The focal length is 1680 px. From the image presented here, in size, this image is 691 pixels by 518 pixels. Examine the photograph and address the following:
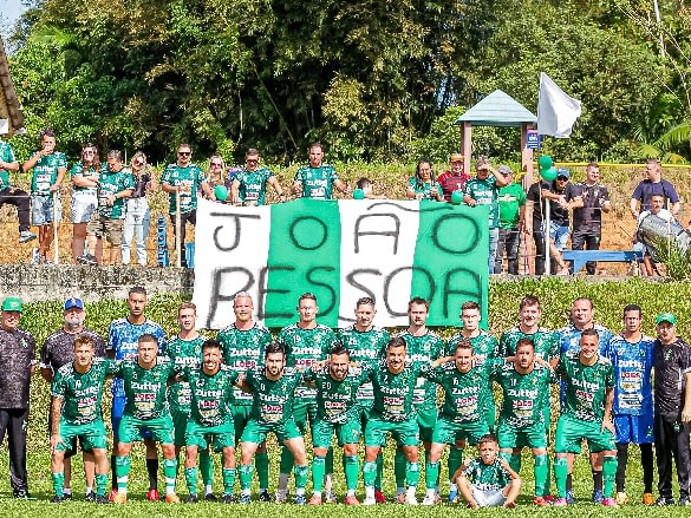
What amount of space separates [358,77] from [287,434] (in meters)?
21.0

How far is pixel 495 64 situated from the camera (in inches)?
1509

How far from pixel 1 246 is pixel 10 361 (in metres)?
14.8

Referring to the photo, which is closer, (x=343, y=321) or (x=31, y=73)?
(x=343, y=321)

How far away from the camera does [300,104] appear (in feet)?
122

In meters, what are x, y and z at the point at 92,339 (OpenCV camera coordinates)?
(-2.40, 0.76, 15.90)

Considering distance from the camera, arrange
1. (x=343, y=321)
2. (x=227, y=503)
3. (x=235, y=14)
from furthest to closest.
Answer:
(x=235, y=14), (x=343, y=321), (x=227, y=503)

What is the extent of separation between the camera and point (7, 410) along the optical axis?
634 inches

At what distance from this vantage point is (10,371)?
16053 millimetres

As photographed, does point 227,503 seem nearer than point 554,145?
Yes

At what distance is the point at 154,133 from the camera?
130 feet

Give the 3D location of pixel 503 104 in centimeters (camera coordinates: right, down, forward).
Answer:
(238, -232, 2524)

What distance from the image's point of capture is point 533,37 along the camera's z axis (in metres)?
37.5

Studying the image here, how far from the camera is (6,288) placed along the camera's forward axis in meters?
21.5

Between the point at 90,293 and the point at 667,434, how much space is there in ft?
27.9

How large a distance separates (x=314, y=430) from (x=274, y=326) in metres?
4.76

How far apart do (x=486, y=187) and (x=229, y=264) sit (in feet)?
11.6

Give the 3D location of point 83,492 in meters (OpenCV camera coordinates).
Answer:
(-2.62, 2.34, 16.73)

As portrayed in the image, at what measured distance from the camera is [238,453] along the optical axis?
17.4 metres

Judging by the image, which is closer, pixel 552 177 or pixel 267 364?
pixel 267 364

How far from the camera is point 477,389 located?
16033 millimetres

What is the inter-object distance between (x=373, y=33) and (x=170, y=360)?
65.2 ft

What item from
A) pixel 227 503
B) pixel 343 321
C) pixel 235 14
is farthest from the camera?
pixel 235 14
